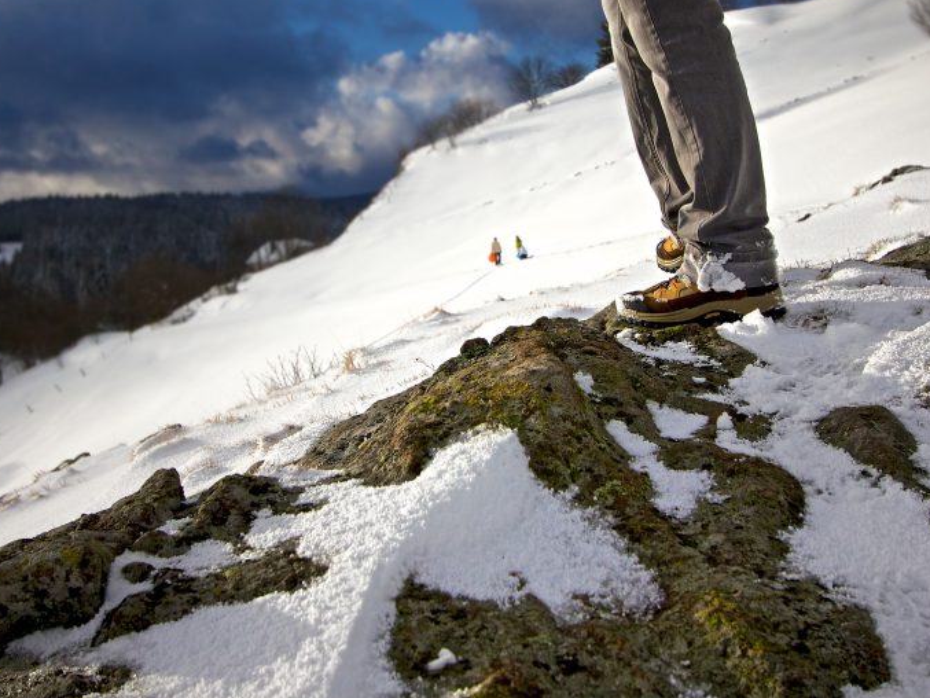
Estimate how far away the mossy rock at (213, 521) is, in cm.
128.4
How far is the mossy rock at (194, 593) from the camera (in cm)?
103.4
